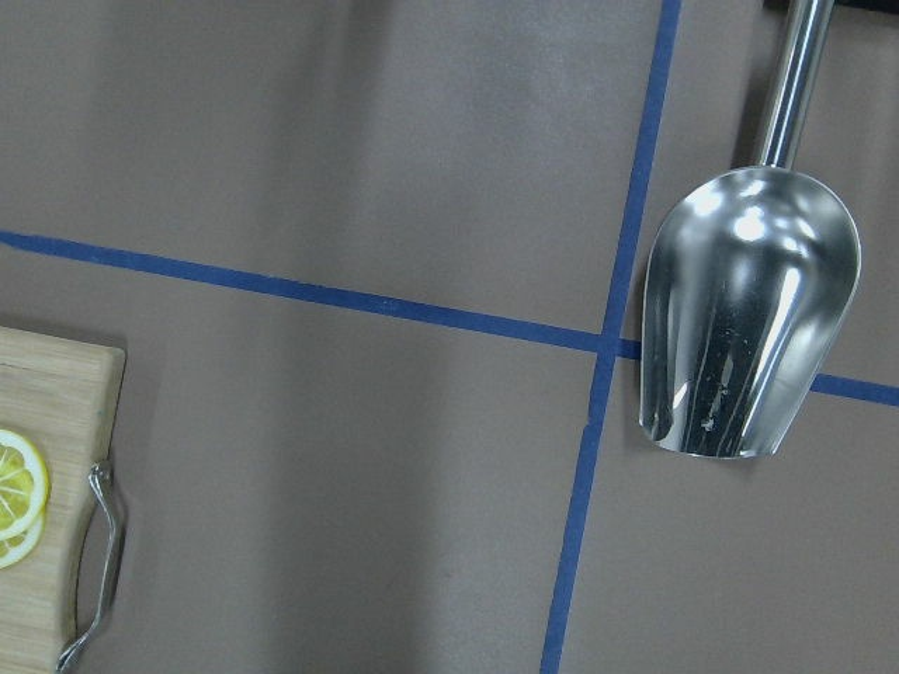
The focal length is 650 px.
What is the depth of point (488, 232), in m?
0.352
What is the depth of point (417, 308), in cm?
35.4
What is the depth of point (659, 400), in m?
0.332
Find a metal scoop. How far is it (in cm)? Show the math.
Position in the image: (756, 256)
Endpoints: (687, 197), (858, 271)
Size in the image = √((858 − 687)² + (271 − 197)²) = 186 px
Physical size ≈ 8.6 cm
Distance from the camera = focal length × physical size / size in the image = 650 × 8.6 / 186 = 30.1 cm
